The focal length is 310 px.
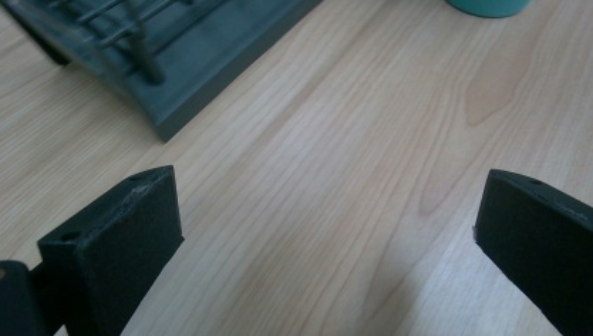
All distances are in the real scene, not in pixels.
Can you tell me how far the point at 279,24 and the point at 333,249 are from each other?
0.438 feet

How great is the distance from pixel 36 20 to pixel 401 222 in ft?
0.63

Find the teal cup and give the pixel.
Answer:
(488, 4)

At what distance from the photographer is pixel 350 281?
0.399 feet

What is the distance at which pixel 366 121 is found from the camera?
6.26 inches

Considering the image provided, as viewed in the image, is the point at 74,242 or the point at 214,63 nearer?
the point at 74,242

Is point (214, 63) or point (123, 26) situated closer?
point (123, 26)

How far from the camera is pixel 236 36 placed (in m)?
0.17

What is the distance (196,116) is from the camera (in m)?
0.16

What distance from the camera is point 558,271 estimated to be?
0.07 metres

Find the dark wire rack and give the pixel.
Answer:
[182, 63]

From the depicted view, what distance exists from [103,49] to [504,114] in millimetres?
192

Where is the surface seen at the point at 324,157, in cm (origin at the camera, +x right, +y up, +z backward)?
(1.4, 0.5, -14.9)

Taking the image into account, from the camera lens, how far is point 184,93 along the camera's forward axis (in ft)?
0.50

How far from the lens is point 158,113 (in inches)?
5.81

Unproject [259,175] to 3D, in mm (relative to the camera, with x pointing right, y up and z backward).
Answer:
(-17, -4, -145)

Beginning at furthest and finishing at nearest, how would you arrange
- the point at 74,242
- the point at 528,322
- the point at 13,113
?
the point at 13,113
the point at 528,322
the point at 74,242

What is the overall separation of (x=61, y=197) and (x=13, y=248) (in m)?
0.03

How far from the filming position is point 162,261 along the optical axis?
0.08m
